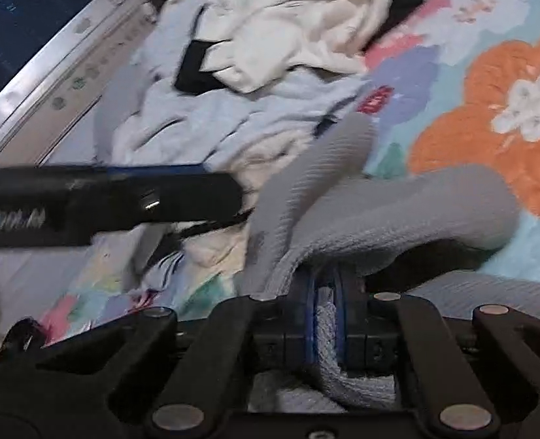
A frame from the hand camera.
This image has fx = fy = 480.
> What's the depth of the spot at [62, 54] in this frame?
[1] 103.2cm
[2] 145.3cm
1
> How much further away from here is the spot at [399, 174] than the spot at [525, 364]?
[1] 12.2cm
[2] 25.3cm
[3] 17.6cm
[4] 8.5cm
2
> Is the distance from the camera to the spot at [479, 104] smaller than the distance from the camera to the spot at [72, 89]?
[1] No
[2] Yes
2
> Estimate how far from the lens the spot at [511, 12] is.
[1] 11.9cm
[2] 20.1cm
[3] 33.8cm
3
